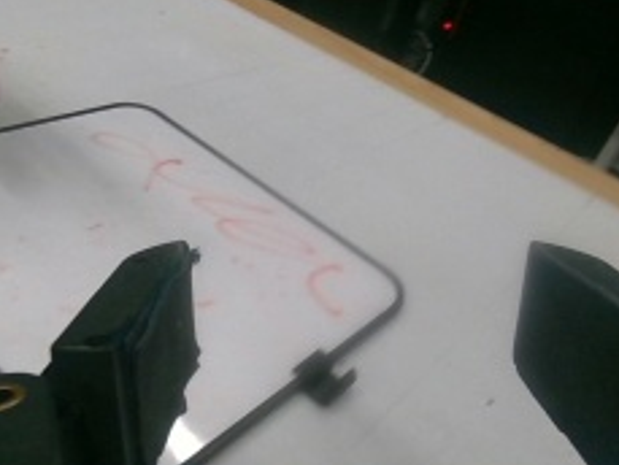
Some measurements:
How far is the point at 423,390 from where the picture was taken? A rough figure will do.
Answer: Roughly 9 inches.
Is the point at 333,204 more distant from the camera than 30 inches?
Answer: No.
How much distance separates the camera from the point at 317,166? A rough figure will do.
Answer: Roughly 14 inches.
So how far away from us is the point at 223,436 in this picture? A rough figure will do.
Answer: Roughly 7 inches.
